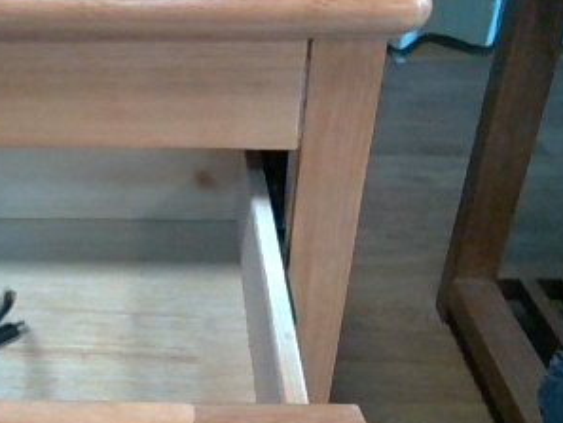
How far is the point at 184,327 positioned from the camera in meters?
0.441

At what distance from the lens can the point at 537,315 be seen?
885 millimetres

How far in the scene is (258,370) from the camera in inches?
15.41

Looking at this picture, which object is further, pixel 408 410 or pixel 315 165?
pixel 408 410

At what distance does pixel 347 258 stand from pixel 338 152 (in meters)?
0.071

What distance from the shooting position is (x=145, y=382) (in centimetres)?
40.1

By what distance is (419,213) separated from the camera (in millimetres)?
1172

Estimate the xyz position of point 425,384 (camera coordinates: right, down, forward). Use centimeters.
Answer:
(15.2, 18.6, 85.2)

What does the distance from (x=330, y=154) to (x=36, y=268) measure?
0.203 m

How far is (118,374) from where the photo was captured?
1.327ft

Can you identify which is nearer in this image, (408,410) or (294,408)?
(294,408)

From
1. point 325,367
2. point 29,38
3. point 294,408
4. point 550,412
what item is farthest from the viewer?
point 325,367

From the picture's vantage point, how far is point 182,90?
374 millimetres

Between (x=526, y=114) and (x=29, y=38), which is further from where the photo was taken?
(x=526, y=114)

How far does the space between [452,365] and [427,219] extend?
12.50 inches

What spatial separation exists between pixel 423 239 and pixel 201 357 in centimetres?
72.5

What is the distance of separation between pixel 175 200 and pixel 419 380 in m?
0.446

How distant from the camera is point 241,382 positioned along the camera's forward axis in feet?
1.338

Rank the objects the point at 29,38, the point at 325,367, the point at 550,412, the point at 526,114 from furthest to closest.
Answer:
1. the point at 526,114
2. the point at 325,367
3. the point at 29,38
4. the point at 550,412

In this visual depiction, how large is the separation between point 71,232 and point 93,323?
0.305 ft

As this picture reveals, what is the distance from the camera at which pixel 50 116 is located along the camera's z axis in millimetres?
372

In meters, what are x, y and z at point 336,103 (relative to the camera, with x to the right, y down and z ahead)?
(0.027, -0.055, 0.390)

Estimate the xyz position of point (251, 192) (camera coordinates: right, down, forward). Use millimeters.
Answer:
(-18, -11, 438)
